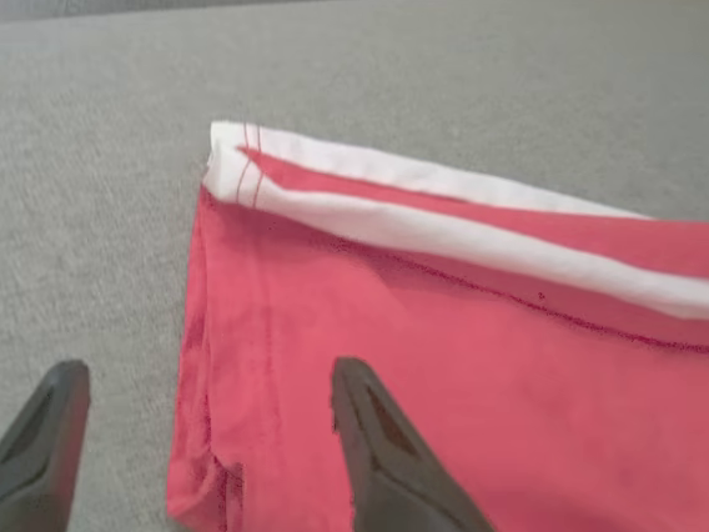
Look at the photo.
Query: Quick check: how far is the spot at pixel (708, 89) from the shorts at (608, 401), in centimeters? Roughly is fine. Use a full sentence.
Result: In the real scene, the spot at pixel (708, 89) and the shorts at (608, 401) are separated by 26cm, point to point.
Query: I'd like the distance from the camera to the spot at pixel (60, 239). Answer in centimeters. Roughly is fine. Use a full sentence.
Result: Seen from the camera, the spot at pixel (60, 239) lies at a depth of 18cm.
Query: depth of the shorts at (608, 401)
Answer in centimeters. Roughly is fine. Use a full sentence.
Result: The shorts at (608, 401) has a depth from the camera of 19cm.
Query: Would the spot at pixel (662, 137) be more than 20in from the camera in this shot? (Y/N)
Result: N
